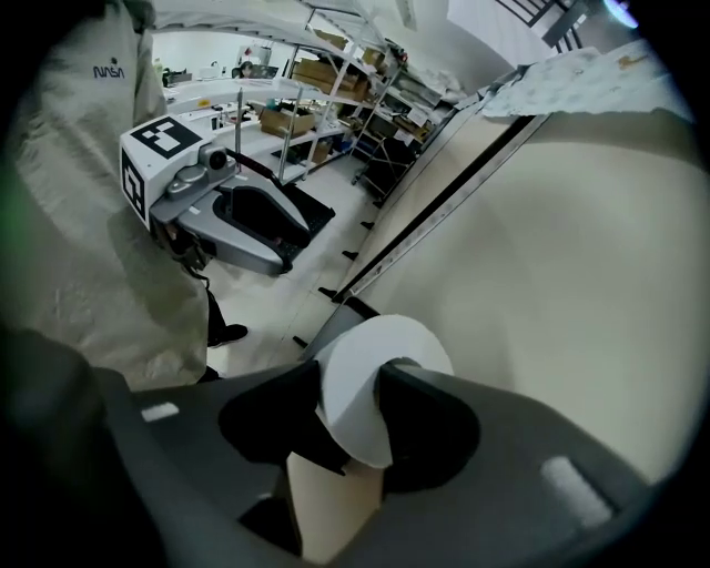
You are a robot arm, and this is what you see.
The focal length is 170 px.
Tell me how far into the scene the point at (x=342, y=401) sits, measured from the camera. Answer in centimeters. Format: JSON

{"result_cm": 7.8}

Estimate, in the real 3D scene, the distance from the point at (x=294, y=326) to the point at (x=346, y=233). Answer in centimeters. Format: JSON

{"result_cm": 114.0}

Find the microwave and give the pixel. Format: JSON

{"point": null}

